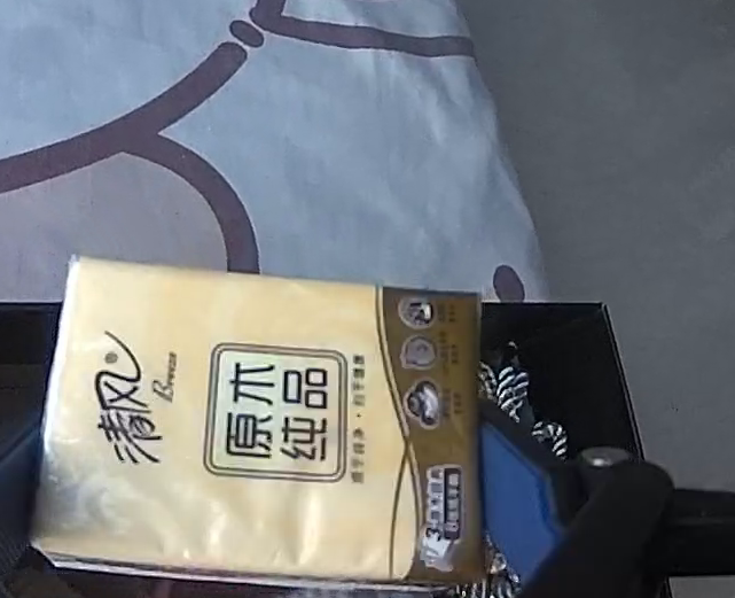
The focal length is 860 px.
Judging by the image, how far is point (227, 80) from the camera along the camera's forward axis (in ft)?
1.014

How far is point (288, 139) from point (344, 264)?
52 mm

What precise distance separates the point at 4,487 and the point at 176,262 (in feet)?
0.553

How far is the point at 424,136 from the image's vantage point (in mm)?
359

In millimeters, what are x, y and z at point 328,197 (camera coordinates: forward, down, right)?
(316, -37, -14)

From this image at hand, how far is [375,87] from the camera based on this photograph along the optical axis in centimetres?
35.2

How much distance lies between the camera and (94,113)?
27.2 cm

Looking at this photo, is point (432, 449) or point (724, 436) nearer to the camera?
point (432, 449)

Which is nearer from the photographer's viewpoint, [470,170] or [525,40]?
[470,170]

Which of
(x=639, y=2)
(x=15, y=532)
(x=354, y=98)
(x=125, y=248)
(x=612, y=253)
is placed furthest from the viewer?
(x=639, y=2)

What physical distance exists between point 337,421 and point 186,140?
7.18 inches

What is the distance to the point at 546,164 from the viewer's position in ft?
2.272

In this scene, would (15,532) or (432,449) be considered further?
(432,449)

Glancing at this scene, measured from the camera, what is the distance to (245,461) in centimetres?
12.7

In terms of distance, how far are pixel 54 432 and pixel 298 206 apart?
0.636ft

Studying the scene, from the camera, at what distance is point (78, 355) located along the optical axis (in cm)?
12.7

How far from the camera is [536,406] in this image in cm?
29.4

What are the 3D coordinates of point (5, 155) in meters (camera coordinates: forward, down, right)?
(0.248, -0.044, -0.113)

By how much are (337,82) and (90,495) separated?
0.253 metres

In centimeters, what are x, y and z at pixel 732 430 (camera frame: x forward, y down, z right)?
(71.6, 12.2, 32.9)

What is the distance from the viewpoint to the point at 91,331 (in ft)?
0.424

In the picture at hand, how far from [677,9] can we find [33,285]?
0.949 meters

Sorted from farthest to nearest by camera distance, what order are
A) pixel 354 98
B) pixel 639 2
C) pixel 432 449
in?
1. pixel 639 2
2. pixel 354 98
3. pixel 432 449
